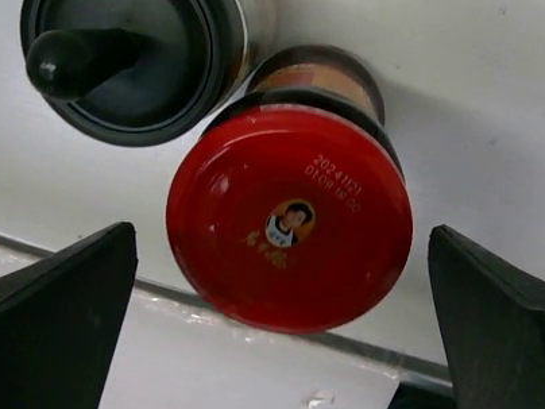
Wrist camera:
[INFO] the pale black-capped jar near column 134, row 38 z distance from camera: 0.146 m
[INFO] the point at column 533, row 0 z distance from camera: 0.227 m
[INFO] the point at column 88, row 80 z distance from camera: 0.123 m
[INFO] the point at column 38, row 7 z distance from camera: 0.147 m
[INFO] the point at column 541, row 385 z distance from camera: 0.077 m
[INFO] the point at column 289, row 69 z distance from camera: 0.197 m
